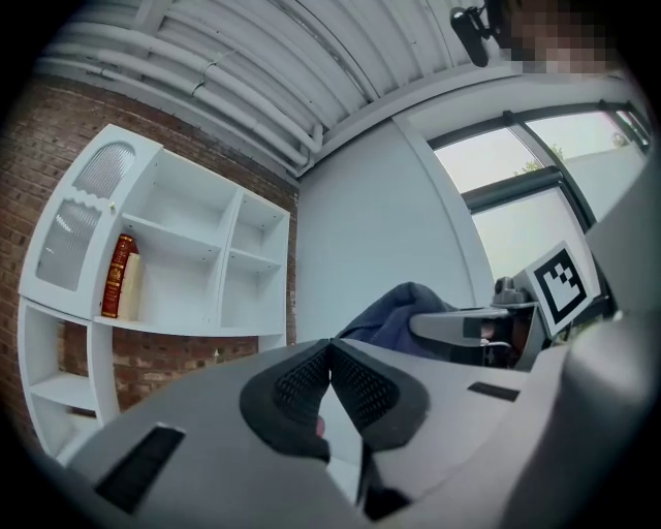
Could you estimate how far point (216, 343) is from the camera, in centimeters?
63 cm
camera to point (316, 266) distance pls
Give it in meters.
1.08 m
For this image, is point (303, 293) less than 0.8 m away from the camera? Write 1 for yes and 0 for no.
0
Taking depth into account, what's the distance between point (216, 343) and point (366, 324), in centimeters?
84 cm
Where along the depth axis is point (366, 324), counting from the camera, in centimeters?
18 cm
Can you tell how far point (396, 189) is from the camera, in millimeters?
839 mm
